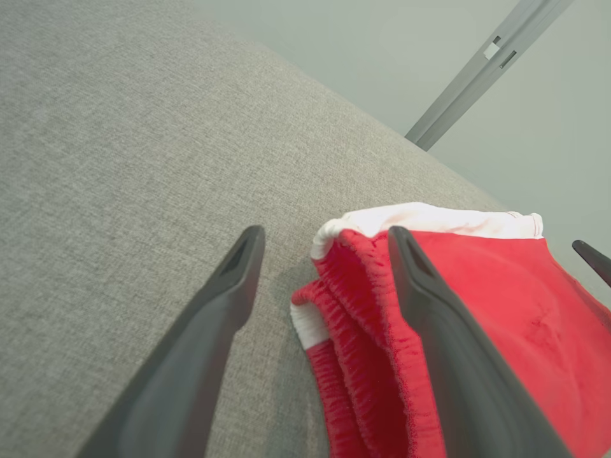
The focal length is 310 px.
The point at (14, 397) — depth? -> Measured from the camera, the point at (14, 397) is 89 mm away.
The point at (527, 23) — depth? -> Measured from the camera, the point at (527, 23) is 506 mm away.
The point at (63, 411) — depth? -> Measured from the camera, the point at (63, 411) is 93 mm away.
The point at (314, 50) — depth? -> Measured from the camera, the point at (314, 50) is 602 mm away.
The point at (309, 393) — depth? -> Measured from the camera, the point at (309, 393) is 127 mm away.
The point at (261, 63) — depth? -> Measured from the camera, the point at (261, 63) is 284 mm away.
